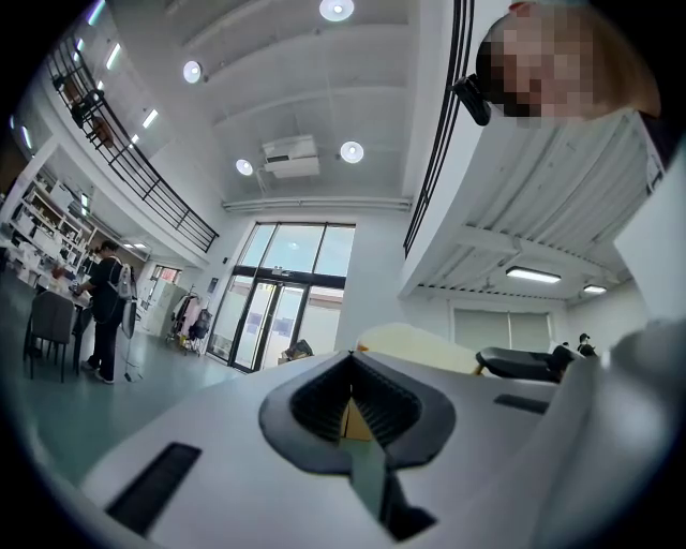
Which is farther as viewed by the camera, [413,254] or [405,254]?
[405,254]

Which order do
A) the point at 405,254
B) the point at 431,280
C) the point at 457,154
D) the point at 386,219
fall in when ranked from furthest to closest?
the point at 386,219 → the point at 405,254 → the point at 431,280 → the point at 457,154

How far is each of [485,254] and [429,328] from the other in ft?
7.59

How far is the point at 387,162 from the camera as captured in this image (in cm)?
507.5

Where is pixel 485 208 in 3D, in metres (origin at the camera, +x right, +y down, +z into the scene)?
(1.847, -0.880, 1.680)

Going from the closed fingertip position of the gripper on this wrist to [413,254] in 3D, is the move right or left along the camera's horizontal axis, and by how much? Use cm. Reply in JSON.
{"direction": "right", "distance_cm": 129.3}

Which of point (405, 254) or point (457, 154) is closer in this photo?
point (457, 154)

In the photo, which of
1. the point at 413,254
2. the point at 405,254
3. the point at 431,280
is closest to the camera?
the point at 413,254

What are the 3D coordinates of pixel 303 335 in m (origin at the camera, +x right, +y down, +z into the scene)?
(-1.205, 1.738, 4.411)

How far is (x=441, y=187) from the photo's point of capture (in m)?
1.64

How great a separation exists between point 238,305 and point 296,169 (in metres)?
5.08

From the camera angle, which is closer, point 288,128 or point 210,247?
point 288,128

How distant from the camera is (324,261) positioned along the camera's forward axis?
539.2cm

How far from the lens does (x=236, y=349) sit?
4.29m

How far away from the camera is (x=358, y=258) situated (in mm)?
4898

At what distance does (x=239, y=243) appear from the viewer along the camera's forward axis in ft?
18.53

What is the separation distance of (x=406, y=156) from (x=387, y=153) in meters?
0.85

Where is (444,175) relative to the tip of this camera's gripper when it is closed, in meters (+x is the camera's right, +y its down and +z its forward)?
(1.119, -1.194, 1.415)

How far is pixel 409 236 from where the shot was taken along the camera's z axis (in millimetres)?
4420

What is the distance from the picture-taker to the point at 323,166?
5.57 metres

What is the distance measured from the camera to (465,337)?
3.72 metres

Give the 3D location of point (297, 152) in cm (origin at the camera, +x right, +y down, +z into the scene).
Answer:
(-156.4, -393.3, 440.1)

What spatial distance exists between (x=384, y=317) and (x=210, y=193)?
8.09 metres

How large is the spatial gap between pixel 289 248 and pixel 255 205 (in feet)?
8.39

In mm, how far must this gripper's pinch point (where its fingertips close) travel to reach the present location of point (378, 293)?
4395

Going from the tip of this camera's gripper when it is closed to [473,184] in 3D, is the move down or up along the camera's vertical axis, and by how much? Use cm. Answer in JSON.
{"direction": "up", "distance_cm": 87.4}

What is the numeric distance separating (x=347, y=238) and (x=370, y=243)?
98.5 cm
